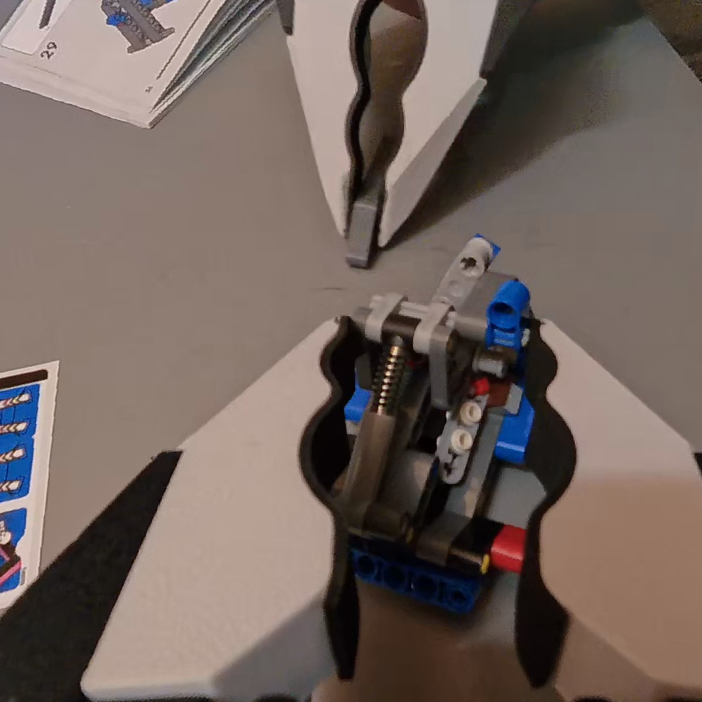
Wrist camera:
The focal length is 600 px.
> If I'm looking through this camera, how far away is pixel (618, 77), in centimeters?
Roughly 26.2 cm.
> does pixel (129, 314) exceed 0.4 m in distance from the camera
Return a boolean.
False
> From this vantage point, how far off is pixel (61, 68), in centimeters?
Roughly 31.1 cm.
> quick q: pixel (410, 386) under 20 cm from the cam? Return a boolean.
True
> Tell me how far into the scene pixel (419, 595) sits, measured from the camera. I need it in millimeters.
Roughly 141 mm.
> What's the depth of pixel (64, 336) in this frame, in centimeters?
Roughly 22.6 cm.
